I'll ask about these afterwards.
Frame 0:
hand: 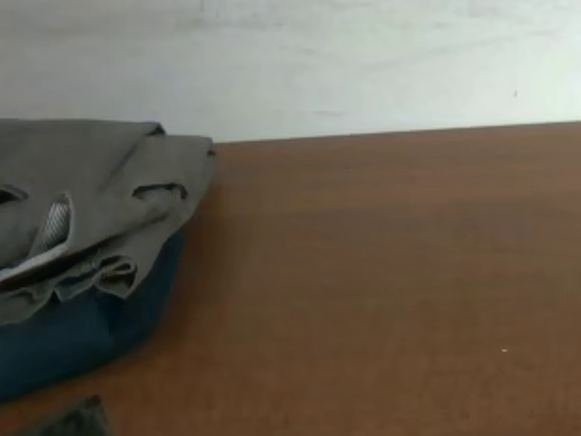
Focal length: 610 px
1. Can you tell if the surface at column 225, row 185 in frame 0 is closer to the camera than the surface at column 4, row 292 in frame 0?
no
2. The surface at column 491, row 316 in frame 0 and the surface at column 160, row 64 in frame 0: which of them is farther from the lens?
surface at column 160, row 64 in frame 0
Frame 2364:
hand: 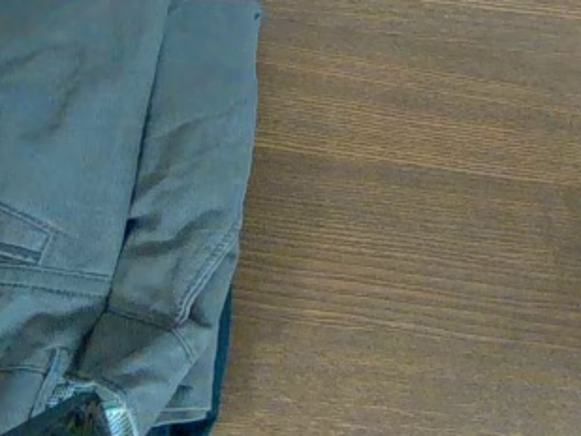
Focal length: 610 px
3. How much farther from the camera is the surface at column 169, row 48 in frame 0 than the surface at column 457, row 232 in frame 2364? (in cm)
23.2
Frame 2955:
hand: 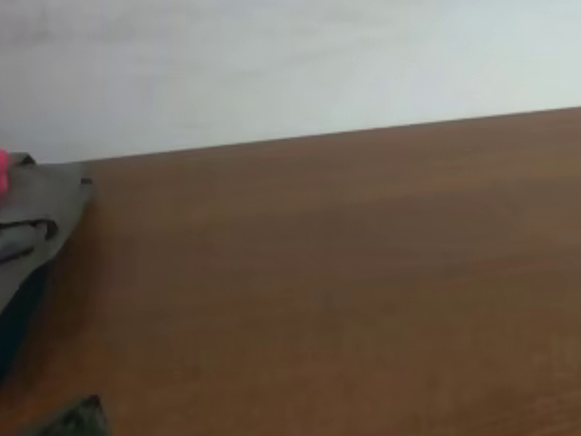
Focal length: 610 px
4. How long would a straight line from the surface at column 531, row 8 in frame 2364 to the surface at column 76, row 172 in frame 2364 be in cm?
30.3
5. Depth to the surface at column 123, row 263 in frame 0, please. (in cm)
35.5
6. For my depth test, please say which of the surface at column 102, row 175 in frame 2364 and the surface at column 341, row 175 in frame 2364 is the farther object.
surface at column 341, row 175 in frame 2364
